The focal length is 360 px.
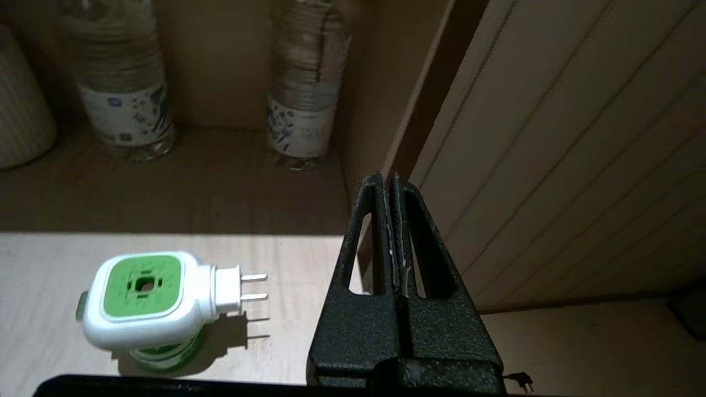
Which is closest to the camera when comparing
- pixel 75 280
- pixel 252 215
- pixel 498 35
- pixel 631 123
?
pixel 498 35

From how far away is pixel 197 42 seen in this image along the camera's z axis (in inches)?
12.69

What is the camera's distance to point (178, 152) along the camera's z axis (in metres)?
0.370

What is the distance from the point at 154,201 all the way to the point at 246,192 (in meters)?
0.082

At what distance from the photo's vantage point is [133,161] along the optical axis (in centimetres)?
34.7

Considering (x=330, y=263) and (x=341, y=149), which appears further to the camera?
(x=341, y=149)

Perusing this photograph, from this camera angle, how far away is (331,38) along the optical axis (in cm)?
27.5

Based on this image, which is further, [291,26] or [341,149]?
[341,149]

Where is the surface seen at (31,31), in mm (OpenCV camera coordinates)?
(-270, -141, 301)

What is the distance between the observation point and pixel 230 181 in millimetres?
359

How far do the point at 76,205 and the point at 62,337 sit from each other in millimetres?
118

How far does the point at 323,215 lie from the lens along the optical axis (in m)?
0.356

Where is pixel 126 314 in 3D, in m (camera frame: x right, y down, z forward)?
(-0.115, 0.059, 0.182)

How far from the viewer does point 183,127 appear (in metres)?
0.396

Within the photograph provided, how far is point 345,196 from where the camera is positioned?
380 millimetres

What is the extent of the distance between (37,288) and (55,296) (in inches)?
0.61

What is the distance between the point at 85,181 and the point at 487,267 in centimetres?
35.5

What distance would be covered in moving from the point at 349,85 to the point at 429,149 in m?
0.204

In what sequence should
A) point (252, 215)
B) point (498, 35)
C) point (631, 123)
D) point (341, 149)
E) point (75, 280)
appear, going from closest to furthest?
point (498, 35), point (631, 123), point (75, 280), point (252, 215), point (341, 149)

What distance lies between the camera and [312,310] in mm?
288

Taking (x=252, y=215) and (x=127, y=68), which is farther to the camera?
(x=252, y=215)

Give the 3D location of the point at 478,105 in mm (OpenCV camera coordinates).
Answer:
(54, -40, 152)

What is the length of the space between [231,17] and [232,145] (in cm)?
13.2
